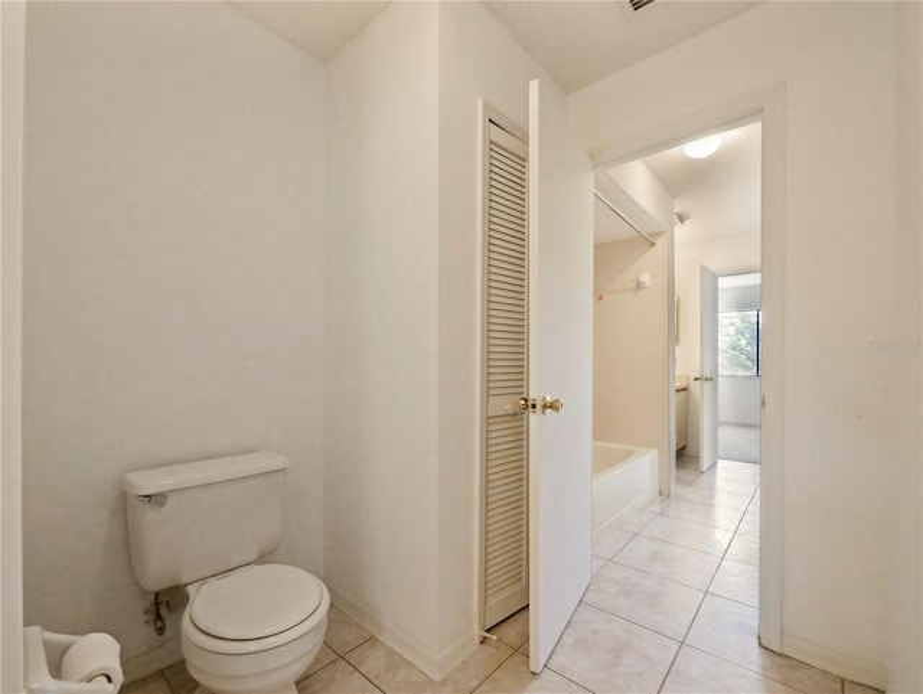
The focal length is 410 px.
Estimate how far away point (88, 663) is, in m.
0.751
